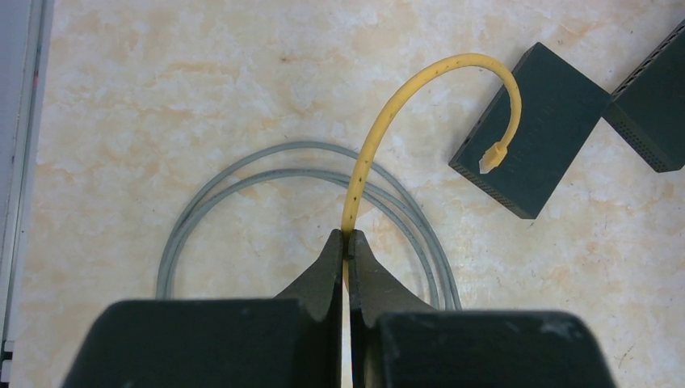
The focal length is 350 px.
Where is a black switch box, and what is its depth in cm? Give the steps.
Location: (565, 99)
Edges: (489, 194), (575, 69)
Span in pixels = √((575 - 489)² + (194 - 69)²) = 152 px
True span ≈ 16.2 cm
Distance from the camera = focal length · true span / span in pixels = 350 · 16.2 / 152 = 37.3 cm
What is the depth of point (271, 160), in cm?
36.1
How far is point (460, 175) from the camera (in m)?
0.372
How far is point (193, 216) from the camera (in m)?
0.347
